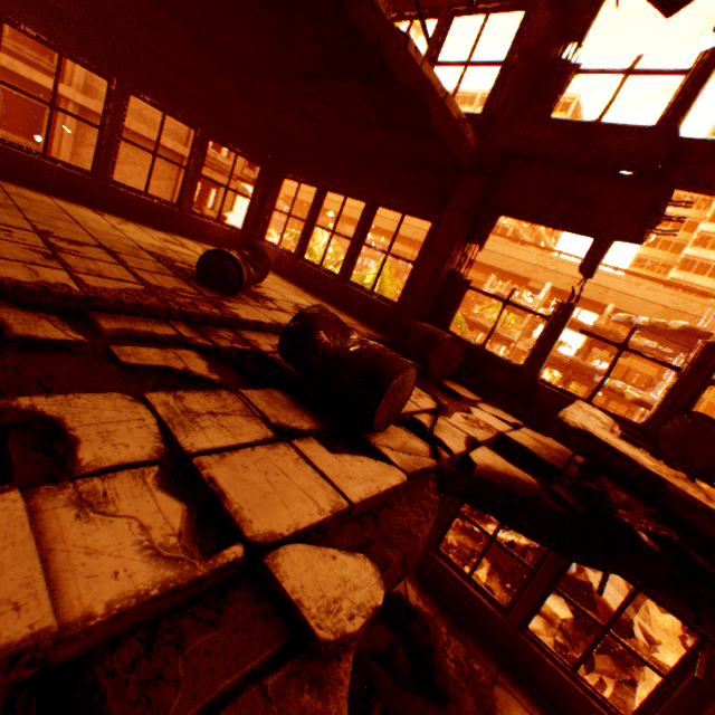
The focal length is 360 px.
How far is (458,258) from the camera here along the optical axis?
17.8 ft

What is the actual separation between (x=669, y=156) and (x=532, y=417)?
3.23m

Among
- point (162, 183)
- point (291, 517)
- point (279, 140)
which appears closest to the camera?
point (291, 517)

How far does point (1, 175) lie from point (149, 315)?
15.4ft

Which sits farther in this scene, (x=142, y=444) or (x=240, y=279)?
(x=240, y=279)

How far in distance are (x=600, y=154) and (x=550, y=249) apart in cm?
3853

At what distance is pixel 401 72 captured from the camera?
342cm

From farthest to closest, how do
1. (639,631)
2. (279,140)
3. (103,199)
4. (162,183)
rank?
(162,183) > (639,631) > (279,140) > (103,199)

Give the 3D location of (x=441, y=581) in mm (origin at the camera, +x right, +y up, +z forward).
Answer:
(1239, -3289, 5250)

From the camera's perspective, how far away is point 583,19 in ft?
14.6

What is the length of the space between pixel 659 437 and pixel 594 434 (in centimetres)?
107

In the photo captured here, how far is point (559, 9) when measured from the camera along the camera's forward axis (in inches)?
181

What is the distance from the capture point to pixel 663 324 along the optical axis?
14.0 metres

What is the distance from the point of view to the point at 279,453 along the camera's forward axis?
1819 millimetres

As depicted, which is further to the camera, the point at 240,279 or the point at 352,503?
the point at 240,279

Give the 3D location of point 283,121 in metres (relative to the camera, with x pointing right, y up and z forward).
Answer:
(-1.30, 4.13, 6.25)

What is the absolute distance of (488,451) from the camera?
2.86 meters

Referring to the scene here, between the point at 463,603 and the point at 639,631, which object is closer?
the point at 463,603

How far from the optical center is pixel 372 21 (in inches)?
118

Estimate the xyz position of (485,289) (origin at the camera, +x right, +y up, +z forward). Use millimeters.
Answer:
(12166, 6428, 34000)

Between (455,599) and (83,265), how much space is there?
6.02 m

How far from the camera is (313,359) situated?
246cm

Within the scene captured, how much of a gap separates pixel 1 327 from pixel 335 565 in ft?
6.86
